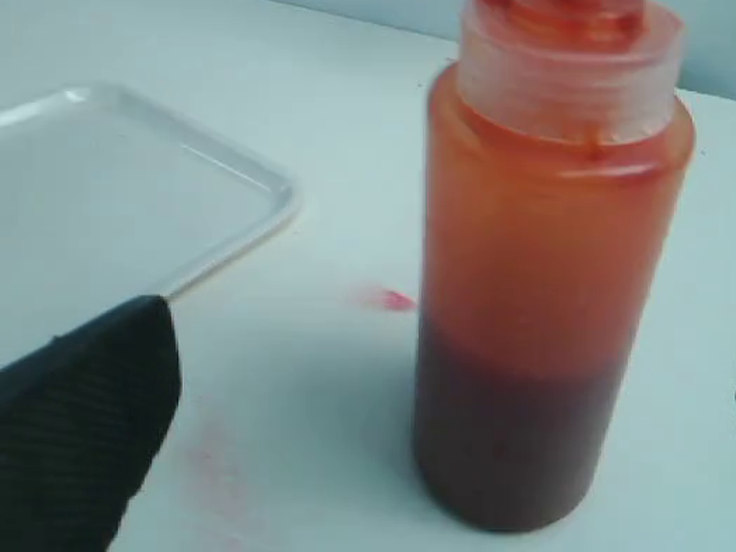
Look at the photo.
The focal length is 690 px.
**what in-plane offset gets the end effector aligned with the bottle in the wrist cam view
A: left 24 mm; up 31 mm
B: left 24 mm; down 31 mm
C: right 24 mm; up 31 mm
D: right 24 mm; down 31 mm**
C

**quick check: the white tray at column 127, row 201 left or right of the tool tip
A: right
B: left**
B

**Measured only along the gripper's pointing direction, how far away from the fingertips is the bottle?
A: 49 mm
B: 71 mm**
A

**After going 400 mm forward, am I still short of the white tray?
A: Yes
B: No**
B

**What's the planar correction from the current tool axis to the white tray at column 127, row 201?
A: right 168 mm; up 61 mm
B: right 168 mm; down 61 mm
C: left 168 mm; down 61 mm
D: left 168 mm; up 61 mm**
C

